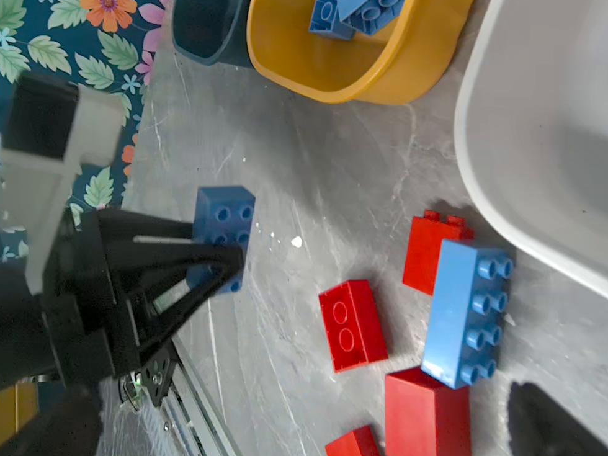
From the current fingertip position, the yellow tub at pixel x=384, y=69 is reached by moving 0.048 m right, 0.034 m up and 0.154 m forward.
The light blue lego at pixel x=471, y=270 is positioned to the gripper's right.
Depth-wise, along the approach, the light blue lego at pixel x=471, y=270 lies in front of the fingers by 0.097 m.
